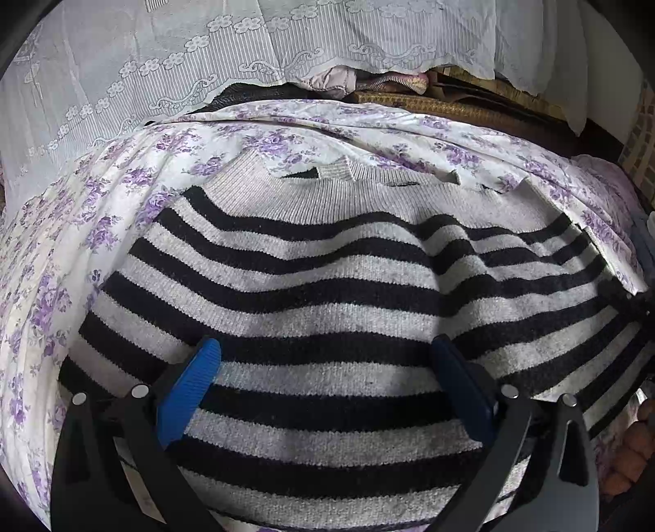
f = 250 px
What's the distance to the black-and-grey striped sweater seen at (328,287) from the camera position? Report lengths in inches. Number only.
4.8
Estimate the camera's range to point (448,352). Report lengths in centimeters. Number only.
8.7
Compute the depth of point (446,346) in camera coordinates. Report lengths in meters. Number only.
0.090
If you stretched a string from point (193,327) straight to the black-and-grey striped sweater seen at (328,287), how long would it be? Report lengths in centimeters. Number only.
7.1
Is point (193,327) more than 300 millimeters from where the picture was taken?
No.
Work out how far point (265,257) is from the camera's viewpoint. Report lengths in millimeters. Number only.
150
